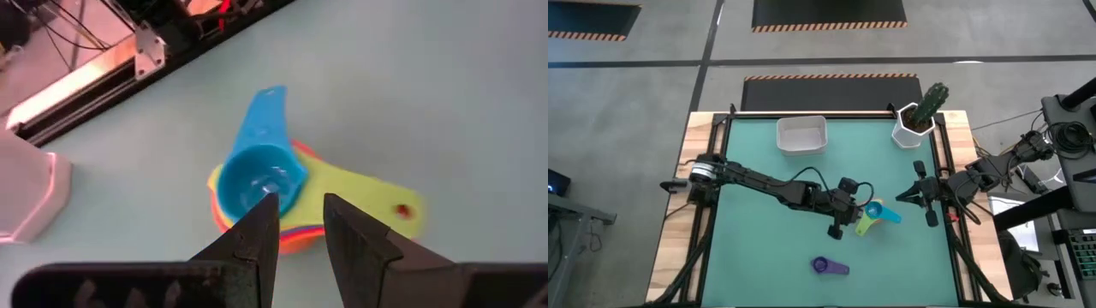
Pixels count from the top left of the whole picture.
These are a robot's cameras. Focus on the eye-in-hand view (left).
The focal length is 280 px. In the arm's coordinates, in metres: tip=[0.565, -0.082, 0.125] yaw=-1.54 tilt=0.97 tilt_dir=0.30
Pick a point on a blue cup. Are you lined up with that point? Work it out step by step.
Blue cup: pixel (256, 178)
Where the gripper would land, going straight down: (351, 265)
Offset right in the image ≈ -0.052 m
Offset up in the image ≈ 0.055 m
Image right, in the arm's axes = (cos(yaw), sin(yaw)) = (cos(-1.54), sin(-1.54)) = (0.031, -1.000)
Image up, in the arm's axes = (-sin(yaw), cos(yaw)) = (1.000, 0.031)
Move = offset right * image right + offset up * image up = -0.052 * (0.031, -1.000) + 0.055 * (1.000, 0.031) = (0.053, 0.054) m
New position = tip + move = (0.565, -0.082) + (0.053, 0.054) = (0.618, -0.028) m
Length of the move = sqrt(0.053^2 + 0.054^2) = 0.076 m
Lined up (within 0.02 m)? 0.076 >= 0.02, so no
